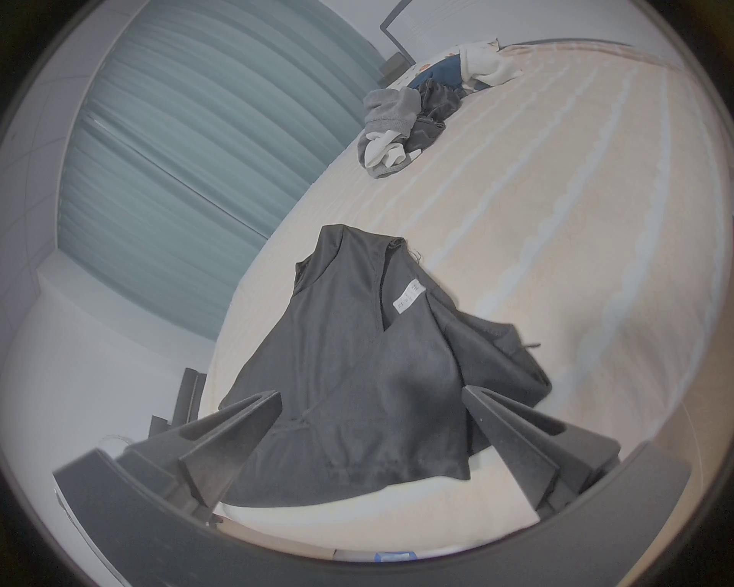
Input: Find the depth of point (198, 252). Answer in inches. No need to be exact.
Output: 57 in.
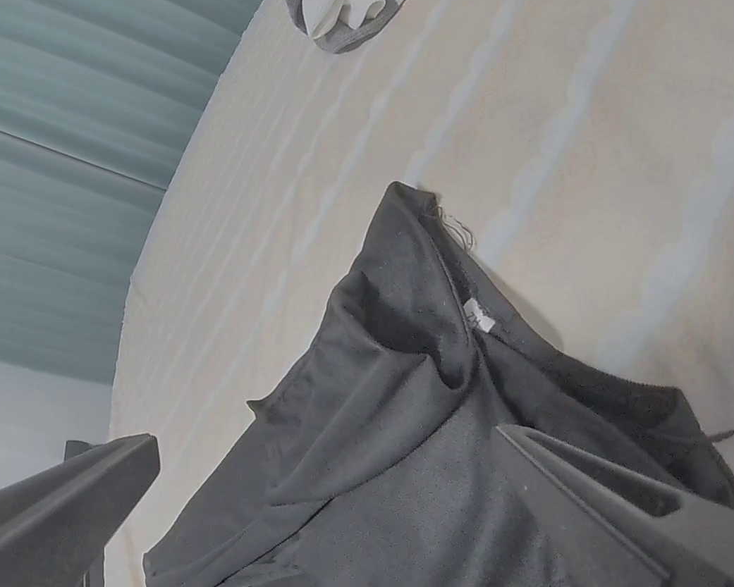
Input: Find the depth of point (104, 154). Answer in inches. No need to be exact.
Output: 51 in.
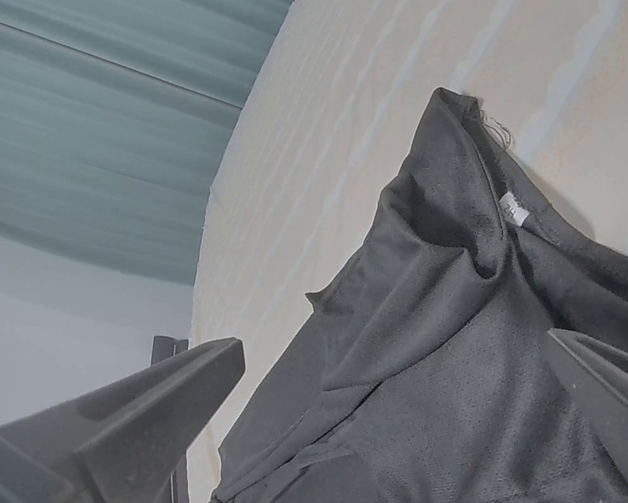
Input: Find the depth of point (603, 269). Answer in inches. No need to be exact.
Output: 4 in.
